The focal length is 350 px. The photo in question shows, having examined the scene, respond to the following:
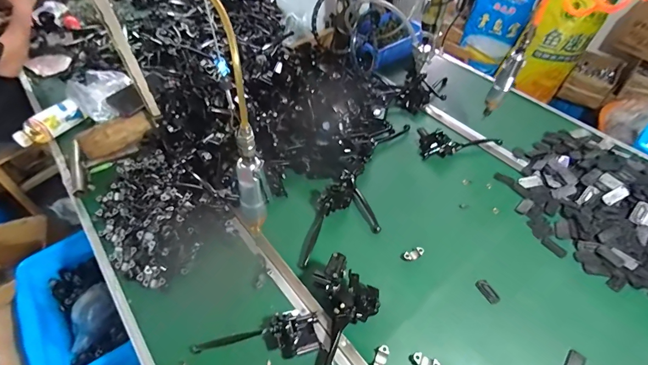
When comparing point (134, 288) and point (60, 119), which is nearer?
point (134, 288)

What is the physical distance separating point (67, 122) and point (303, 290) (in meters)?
0.907

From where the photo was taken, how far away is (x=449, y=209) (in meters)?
0.841

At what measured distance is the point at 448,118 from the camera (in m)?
1.016

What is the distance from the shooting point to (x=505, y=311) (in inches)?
25.67

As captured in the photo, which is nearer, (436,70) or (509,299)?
(509,299)

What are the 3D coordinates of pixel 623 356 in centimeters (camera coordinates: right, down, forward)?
(52.9, 30.7, 61.2)

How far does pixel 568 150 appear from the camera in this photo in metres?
0.900

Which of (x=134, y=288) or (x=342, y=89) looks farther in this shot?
(x=342, y=89)

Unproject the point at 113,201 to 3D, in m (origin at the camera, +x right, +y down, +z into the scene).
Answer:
(-0.514, 0.046, 0.845)

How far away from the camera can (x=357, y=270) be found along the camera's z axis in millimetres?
738

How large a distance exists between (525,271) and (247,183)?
0.576 m

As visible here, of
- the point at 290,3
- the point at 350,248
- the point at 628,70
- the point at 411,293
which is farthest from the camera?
the point at 628,70

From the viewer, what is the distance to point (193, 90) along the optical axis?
947 mm

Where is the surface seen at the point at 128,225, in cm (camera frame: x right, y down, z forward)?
(-44.9, 9.9, 79.7)

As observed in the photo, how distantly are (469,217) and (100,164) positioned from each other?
3.188ft

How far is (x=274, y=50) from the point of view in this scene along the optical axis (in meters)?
1.066

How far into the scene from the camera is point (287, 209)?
0.855 meters

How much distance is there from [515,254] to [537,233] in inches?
3.79

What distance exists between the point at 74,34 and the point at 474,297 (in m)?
1.711

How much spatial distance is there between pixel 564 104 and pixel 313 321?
2312mm

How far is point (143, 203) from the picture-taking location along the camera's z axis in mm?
813

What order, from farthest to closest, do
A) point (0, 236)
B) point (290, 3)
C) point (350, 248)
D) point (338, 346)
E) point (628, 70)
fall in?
point (628, 70) > point (290, 3) > point (0, 236) > point (350, 248) > point (338, 346)
